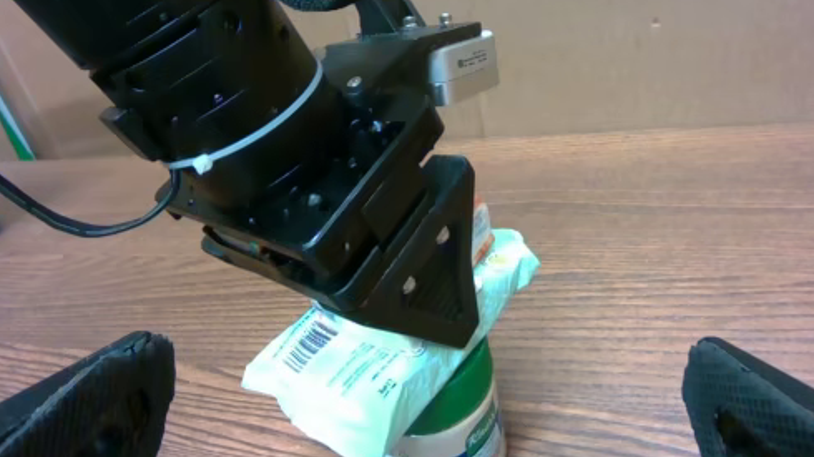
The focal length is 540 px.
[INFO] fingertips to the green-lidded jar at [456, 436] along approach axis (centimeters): 8.9
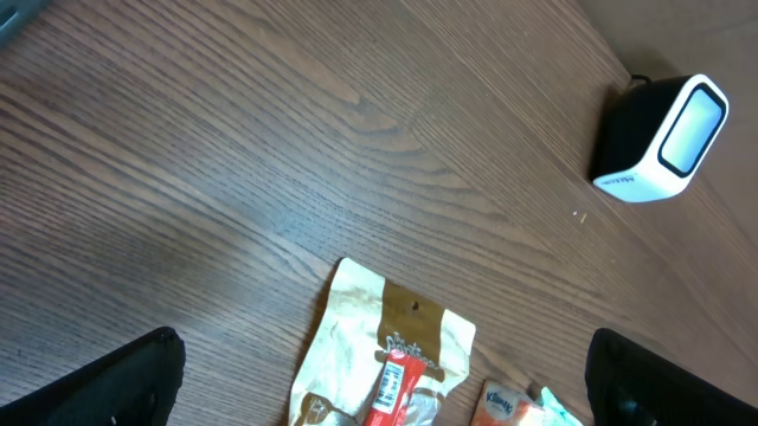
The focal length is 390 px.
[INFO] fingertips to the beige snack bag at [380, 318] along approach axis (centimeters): 15.1
